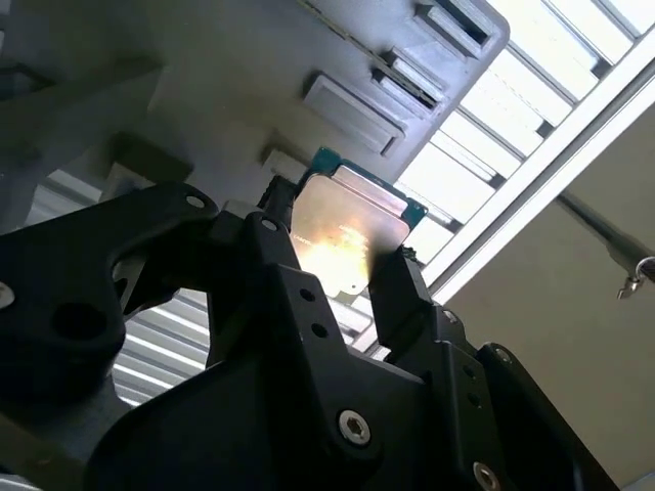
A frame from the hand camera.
1. Along the viewing direction, how far away is the surface at 74,118?
approx. 0.137m
2. Compute the depth of the surface at 590,81 in camera coordinates.
approx. 0.228m
3. If I'm looking through this camera, how far away is the surface at 287,78?
approx. 0.218m
